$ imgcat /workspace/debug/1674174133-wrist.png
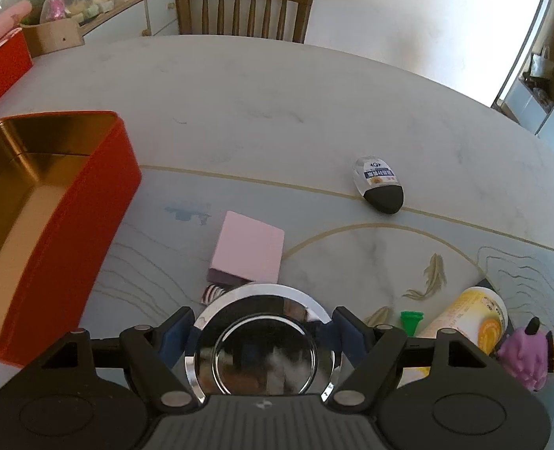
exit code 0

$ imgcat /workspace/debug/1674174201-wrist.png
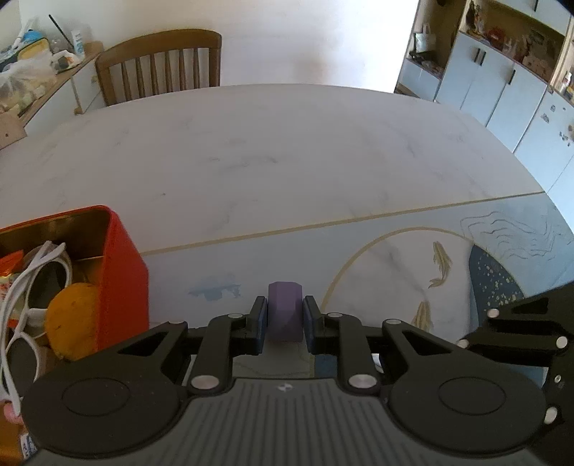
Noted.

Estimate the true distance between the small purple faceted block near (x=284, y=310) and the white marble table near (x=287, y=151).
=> 19.1 cm
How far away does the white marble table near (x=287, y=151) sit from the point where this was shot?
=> 27.9 cm
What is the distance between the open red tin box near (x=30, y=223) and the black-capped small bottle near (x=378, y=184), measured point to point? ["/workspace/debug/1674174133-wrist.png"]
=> 29.9 cm
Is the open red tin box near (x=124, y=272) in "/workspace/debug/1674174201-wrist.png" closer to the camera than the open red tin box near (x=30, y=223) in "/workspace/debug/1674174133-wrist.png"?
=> Yes
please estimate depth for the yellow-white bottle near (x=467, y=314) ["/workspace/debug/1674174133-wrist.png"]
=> 14.2 cm
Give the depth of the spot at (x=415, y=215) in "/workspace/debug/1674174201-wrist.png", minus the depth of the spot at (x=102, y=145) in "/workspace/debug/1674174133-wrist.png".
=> 8.1 cm
